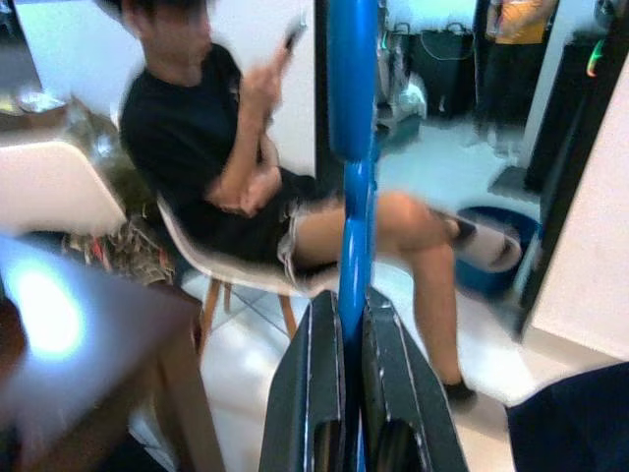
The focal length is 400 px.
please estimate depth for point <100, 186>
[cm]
About 85.0cm.
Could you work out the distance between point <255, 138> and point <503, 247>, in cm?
Estimated: 68.8cm.
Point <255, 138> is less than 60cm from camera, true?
nope
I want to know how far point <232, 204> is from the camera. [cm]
I'd estimate 90.8cm.
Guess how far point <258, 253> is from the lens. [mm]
It's roughly 926mm from the lens.
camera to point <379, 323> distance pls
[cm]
Depth: 8.8cm.
